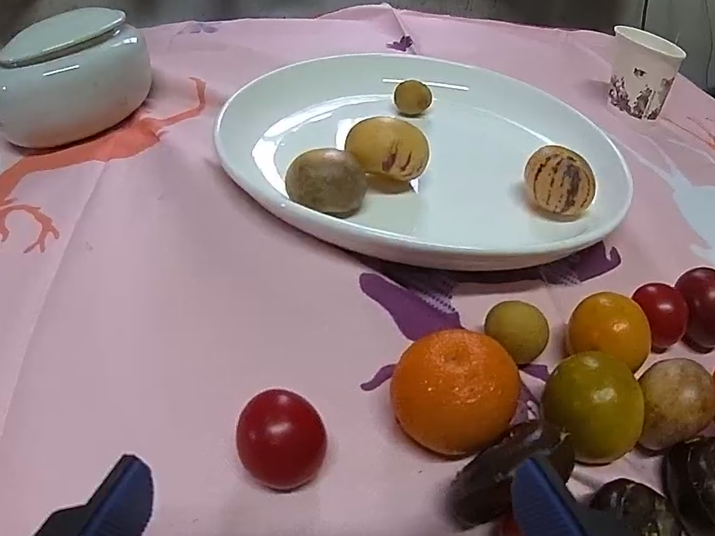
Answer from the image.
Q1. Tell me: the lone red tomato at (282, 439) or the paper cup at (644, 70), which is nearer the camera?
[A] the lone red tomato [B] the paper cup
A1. [A]

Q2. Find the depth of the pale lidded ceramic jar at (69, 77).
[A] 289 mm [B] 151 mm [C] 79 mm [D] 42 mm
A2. [A]

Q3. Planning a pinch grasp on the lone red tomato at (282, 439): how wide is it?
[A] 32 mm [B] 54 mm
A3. [A]

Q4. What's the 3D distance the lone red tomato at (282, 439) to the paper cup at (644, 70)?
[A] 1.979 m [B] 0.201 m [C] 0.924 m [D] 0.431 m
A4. [D]

